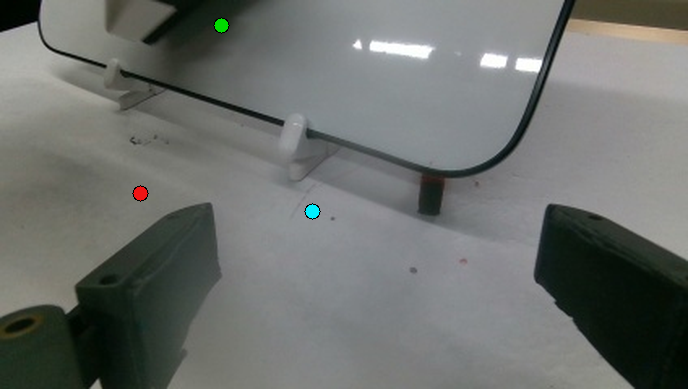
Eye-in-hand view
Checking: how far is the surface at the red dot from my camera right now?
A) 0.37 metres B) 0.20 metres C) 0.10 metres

B

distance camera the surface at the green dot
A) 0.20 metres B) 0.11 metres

A

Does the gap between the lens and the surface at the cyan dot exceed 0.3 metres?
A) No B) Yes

A

